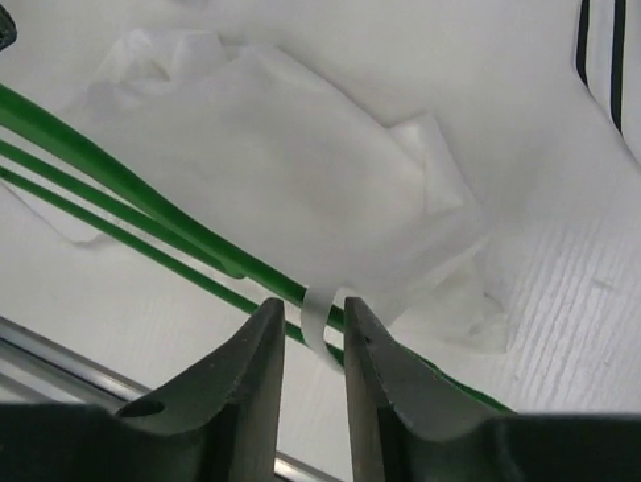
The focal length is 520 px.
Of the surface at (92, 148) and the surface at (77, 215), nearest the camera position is the surface at (92, 148).
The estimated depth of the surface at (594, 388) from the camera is 0.29 m.
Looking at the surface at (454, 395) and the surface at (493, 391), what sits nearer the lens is the surface at (454, 395).
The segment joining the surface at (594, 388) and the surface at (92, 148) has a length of 0.29 m.
